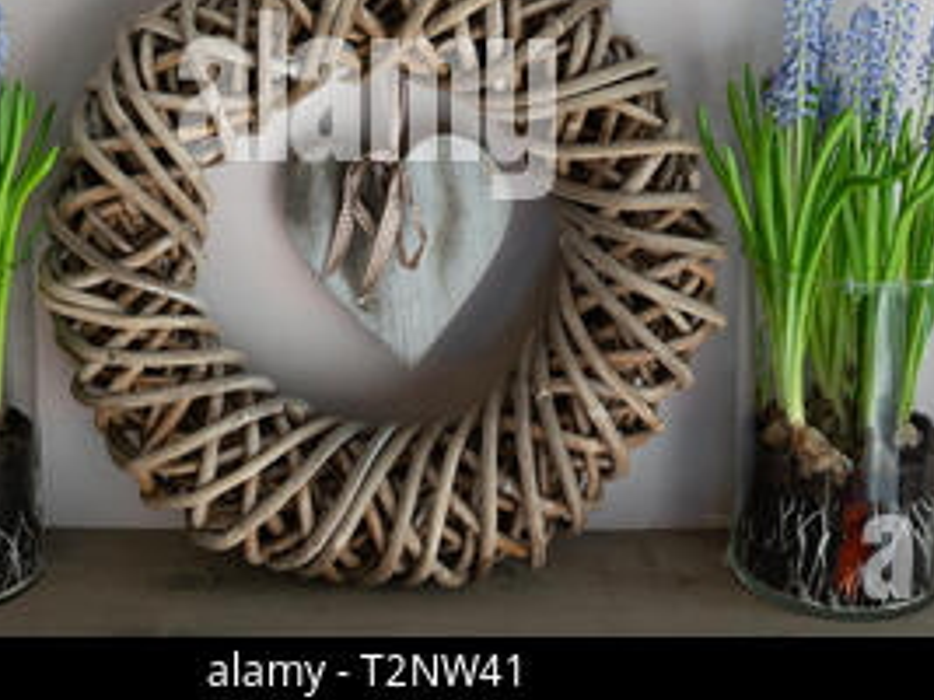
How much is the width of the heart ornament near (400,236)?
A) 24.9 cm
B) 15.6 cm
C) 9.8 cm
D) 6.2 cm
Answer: C
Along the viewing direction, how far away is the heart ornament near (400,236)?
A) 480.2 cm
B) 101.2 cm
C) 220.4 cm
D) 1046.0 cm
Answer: B
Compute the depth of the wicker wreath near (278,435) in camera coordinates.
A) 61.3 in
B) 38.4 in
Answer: B
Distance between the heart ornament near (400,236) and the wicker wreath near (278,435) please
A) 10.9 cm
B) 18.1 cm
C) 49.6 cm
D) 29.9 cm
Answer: A
